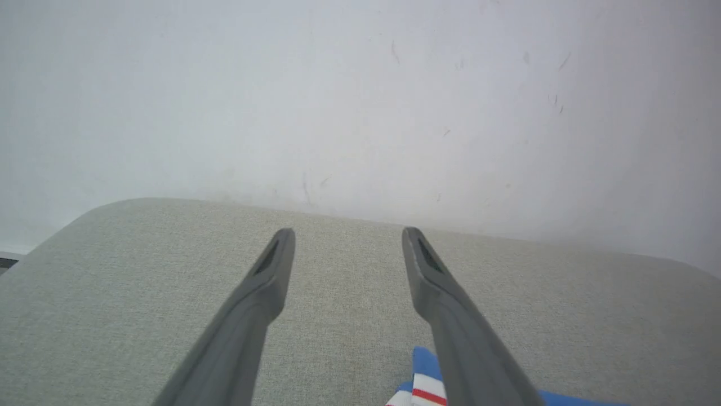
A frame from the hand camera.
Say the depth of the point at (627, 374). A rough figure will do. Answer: It's roughly 0.25 meters from the lens.
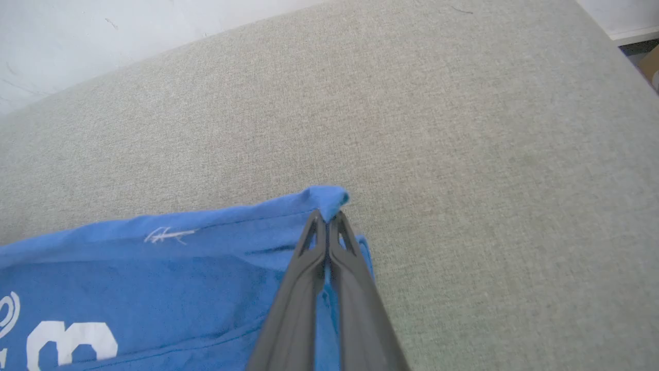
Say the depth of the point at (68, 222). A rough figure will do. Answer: It's roughly 0.21 meters from the lens.
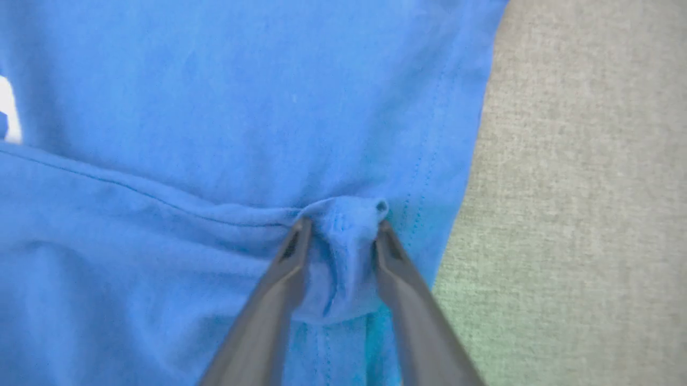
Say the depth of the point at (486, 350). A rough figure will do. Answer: It's roughly 0.10 meters from the lens.
